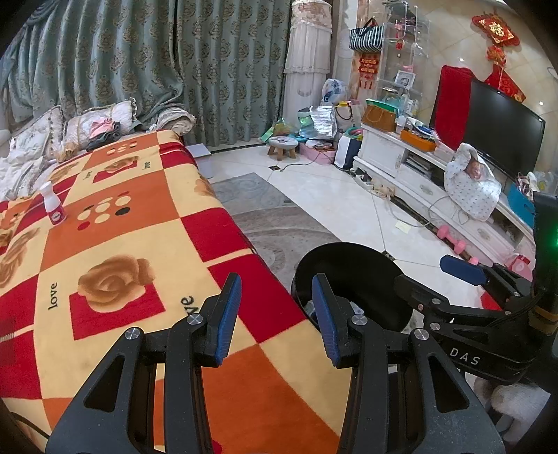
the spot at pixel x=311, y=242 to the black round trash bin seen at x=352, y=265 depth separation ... 67.4 cm.
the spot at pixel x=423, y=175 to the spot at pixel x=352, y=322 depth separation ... 116.4 cm.
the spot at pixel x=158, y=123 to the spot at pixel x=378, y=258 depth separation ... 79.8 cm.
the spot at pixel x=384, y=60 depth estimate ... 132.2 cm.
